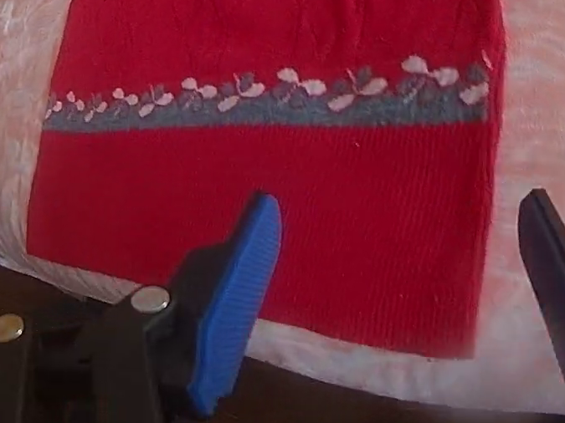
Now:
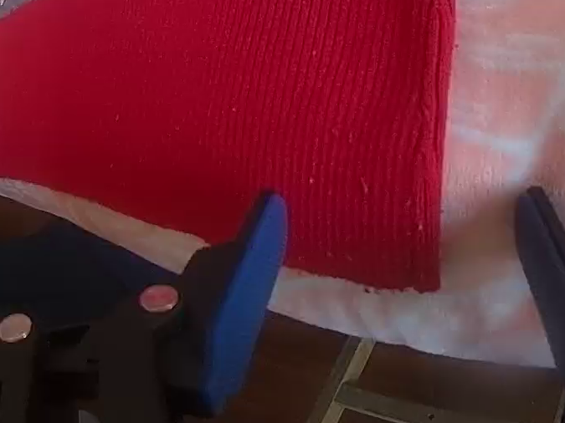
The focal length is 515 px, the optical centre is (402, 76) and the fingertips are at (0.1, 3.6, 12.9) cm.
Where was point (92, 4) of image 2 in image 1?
[206, 154]
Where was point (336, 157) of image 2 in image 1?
[415, 283]
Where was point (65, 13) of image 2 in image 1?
[170, 153]
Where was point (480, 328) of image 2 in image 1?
[496, 387]
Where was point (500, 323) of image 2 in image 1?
[509, 380]
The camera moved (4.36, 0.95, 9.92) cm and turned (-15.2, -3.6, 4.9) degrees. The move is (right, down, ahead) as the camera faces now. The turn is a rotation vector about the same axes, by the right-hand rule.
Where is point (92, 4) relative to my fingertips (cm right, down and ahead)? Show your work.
In image 1: (206, 154)
Lens distortion: too large to triangulate
Estimated depth ≈ 20.4 cm
Right of the camera ≈ -14.2 cm
Down from the camera ≈ -3.3 cm
Offset = (right, down, depth) − fingertips = (-14.2, -3.3, 20.4) − (0.1, 3.6, 12.9) = (-14.3, -6.9, 7.5) cm
Would closing now pinch that exact spot? no
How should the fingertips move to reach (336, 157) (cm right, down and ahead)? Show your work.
In image 1: (415, 283)
Lens distortion: large, but it mostly cancels out here
Corrected for the turn = (415, 283) rotated by (15.2, 3.6, -4.9) degrees = (457, 134)
Shift in x = 457 − 336 = 121 px
Pixels from centre = 457 − 402 = 55 px
Depth = (focal length × move right − pixels from centre × move ahead) ÷ shift = (515 × 4.36 − 55 × 9.92) ÷ 121 = (2245.4 − 545.6) ÷ 121 = 1699.8 ÷ 121 = 14.0 cm
Right of the camera = (x − centre x) × depth ÷ focal length = (336 − 402) × 14.0 ÷ 515 = -1.8 cm
Down from the camera = (y − centre y) × depth ÷ focal length = (157 − 76) × 14.0 ÷ 515 = 2.2 cm
Offset = (right, down, depth) − fingertips = (-1.8, 2.2, 14.0) − (0.1, 3.6, 12.9) = (-1.9, -1.4, 1.1) cm
Would closing now pinch that exact spot? maybe
